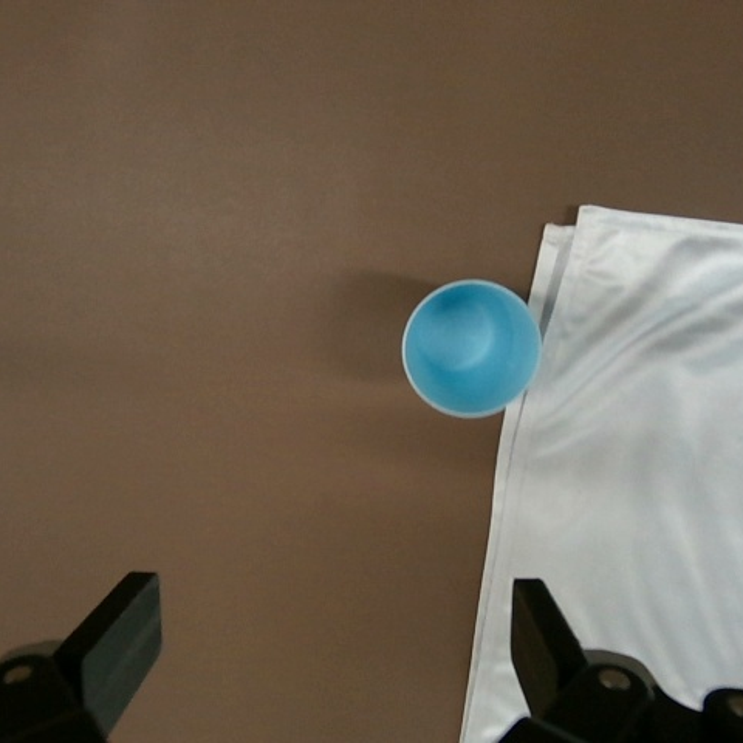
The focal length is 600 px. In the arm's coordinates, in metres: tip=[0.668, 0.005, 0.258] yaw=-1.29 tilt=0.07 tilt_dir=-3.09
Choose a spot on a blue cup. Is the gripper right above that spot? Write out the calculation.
Blue cup: at (471, 347)
Spot straight below the gripper: (366, 407)
Error right in the picture: about 0.073 m
Error up in the picture: about 0.041 m
Picture right, in the arm's axes = (cos(yaw), sin(yaw)) = (cos(-1.29), sin(-1.29)) = (0.277, -0.961)
Picture up, in the arm's axes = (-sin(yaw), cos(yaw)) = (0.961, 0.277)
Move = error right * picture right + error up * picture up = 0.073 * (0.277, -0.961) + 0.041 * (0.961, 0.277) = (0.060, -0.059) m
New position = tip + move = (0.668, 0.005) + (0.060, -0.059) = (0.728, -0.054) m
Distance to move = sqrt(0.060^2 + (-0.059)^2) = 0.084 m
Lined up (within 0.02 m)? 0.084 >= 0.02, so no
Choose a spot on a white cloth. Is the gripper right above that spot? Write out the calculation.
White cloth: at (695, 465)
Spot straight below the gripper: (366, 407)
Error right in the picture: about 0.233 m
Error up in the picture: about -0.046 m
Picture right, in the arm's axes = (cos(yaw), sin(yaw)) = (cos(-1.29), sin(-1.29)) = (0.277, -0.961)
Picture up, in the arm's axes = (-sin(yaw), cos(yaw)) = (0.961, 0.277)
Move = error right * picture right + error up * picture up = 0.233 * (0.277, -0.961) + (-0.046) * (0.961, 0.277) = (0.020, -0.237) m
New position = tip + move = (0.668, 0.005) + (0.020, -0.237) = (0.688, -0.232) m
Distance to move = sqrt(0.020^2 + (-0.237)^2) = 0.238 m
Lined up (within 0.02 m)? 0.238 >= 0.02, so no
